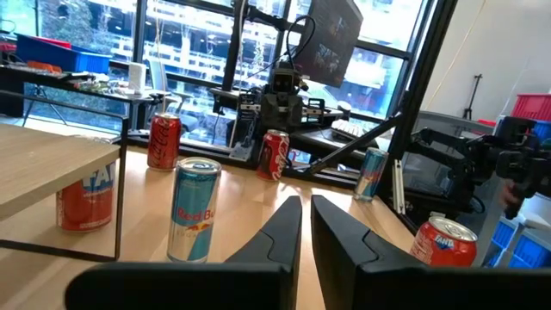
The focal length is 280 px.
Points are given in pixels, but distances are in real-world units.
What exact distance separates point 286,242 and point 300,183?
67.4 cm

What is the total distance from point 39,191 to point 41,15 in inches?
149.80

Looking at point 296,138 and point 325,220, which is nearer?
point 325,220

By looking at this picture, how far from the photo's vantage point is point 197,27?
313.1cm

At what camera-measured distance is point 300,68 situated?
100.0 cm

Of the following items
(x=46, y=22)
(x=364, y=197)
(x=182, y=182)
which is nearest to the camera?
(x=182, y=182)

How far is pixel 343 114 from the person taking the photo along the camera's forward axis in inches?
62.85

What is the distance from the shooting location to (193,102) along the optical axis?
3.323 metres

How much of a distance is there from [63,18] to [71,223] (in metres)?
3.568

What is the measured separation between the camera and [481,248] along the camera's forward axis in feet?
3.783

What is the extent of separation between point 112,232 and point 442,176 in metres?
0.881

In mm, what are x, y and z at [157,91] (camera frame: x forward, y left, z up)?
(2477, 1072, 591)

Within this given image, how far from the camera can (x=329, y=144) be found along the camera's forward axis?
1006 millimetres

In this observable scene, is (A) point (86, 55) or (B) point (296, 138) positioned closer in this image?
(B) point (296, 138)

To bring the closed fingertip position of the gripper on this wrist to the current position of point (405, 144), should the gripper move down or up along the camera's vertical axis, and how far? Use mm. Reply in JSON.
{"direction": "up", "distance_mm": 56}

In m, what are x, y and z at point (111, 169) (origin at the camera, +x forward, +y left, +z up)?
(0.370, 0.223, -0.015)

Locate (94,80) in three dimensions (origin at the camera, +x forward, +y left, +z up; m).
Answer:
(2.065, 1.376, 0.580)

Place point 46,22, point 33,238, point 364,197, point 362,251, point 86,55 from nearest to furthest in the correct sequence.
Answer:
point 362,251 < point 33,238 < point 364,197 < point 86,55 < point 46,22

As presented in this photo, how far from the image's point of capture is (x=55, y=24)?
113.80 inches

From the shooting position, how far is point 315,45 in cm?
103.3

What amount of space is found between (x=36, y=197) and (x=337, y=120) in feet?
4.301

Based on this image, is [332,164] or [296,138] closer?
[332,164]

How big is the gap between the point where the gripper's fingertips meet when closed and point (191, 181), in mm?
224

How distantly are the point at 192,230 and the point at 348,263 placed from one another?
0.293 metres

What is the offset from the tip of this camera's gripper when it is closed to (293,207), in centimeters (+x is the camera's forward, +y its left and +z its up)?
(-1.8, 0.5, 0.3)

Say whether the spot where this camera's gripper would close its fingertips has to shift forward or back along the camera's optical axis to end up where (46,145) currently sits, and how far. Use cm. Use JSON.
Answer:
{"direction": "forward", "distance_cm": 13.4}

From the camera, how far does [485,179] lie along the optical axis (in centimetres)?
76.8
